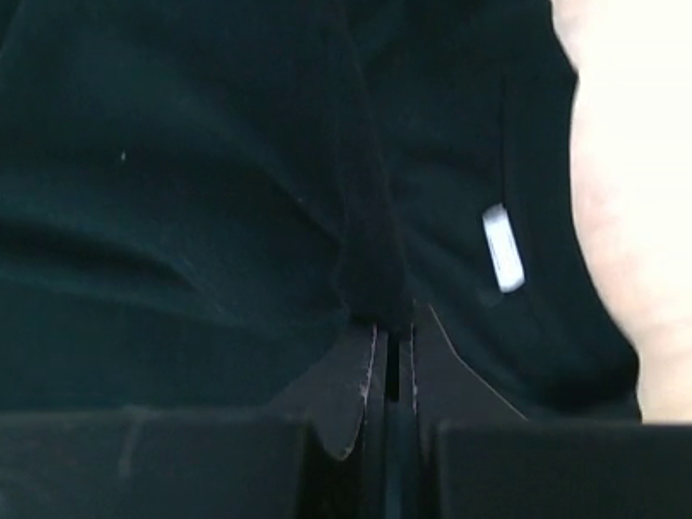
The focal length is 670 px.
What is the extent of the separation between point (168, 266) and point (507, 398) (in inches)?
6.07

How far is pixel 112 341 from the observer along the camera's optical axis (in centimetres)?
28.0

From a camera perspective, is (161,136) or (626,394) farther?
(626,394)

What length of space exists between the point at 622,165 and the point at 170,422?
255mm

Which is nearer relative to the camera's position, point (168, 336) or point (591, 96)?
point (591, 96)

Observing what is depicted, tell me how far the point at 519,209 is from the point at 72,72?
176 millimetres

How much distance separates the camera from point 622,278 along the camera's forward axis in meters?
0.28

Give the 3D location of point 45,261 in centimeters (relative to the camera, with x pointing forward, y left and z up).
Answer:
(27.3, 11.7, 0.0)

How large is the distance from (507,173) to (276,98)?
3.66 inches

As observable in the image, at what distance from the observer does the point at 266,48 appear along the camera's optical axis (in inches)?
9.46

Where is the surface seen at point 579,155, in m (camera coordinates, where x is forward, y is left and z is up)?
(0.257, -0.093, 0.042)

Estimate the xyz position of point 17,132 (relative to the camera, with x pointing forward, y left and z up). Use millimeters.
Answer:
(263, 123, 48)

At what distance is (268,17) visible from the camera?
0.24 metres

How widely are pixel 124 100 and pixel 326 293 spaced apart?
102 mm

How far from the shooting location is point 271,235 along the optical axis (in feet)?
0.83

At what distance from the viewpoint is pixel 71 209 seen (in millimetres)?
259

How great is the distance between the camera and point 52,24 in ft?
0.81

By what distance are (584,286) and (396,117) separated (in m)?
0.11

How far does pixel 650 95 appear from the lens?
245 millimetres

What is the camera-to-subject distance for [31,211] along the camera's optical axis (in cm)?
26.4

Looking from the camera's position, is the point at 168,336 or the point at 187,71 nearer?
the point at 187,71
